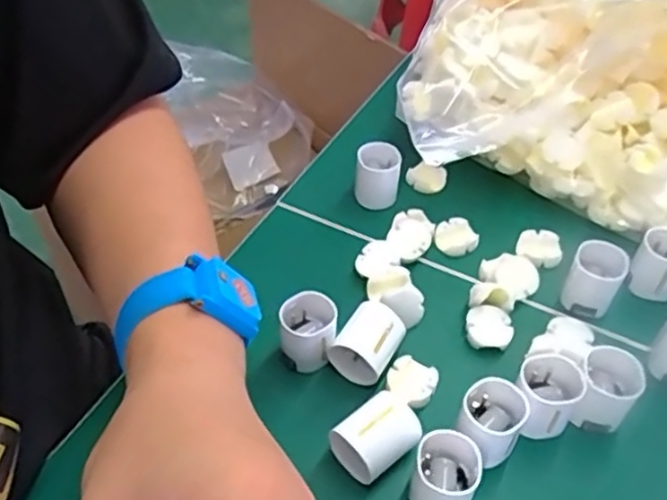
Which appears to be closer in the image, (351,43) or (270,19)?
(351,43)

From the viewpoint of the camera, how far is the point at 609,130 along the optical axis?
0.458 metres

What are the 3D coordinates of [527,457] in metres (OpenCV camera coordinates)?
(0.099, 0.106, 0.345)

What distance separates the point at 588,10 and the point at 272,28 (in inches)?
26.07

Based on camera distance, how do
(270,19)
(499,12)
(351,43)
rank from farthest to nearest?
(270,19)
(351,43)
(499,12)

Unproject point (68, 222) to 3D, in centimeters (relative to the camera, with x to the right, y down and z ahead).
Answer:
(-14.1, -1.5, 34.4)

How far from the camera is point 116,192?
0.317 m

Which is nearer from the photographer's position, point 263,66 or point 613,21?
point 613,21

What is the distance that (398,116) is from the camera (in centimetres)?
45.7

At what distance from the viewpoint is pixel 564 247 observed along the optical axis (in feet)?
1.433

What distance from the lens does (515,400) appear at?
328 millimetres

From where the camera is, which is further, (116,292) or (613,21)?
(613,21)

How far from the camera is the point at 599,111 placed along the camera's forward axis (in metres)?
0.459

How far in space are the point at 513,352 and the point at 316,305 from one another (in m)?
0.117

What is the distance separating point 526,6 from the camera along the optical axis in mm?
461

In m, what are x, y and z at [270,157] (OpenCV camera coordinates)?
(-0.099, -0.145, 1.027)

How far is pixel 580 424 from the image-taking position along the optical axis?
1.140 ft

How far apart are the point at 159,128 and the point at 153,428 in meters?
0.184

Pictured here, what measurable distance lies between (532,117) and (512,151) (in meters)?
0.026

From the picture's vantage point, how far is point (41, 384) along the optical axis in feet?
1.069

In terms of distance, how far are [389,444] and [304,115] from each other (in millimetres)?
801

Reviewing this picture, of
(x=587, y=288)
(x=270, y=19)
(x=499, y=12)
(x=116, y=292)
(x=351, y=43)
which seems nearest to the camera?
(x=116, y=292)

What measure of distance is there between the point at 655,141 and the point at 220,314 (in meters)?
0.333
